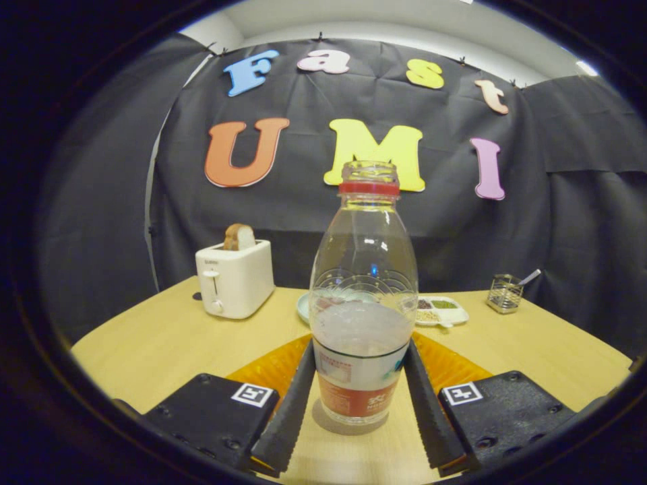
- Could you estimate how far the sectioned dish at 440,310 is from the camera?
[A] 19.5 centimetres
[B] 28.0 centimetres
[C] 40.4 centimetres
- C
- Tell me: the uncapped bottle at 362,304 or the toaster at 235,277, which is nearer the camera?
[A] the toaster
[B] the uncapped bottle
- B
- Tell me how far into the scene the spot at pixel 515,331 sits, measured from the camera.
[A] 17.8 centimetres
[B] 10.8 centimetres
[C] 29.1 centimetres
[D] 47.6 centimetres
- C
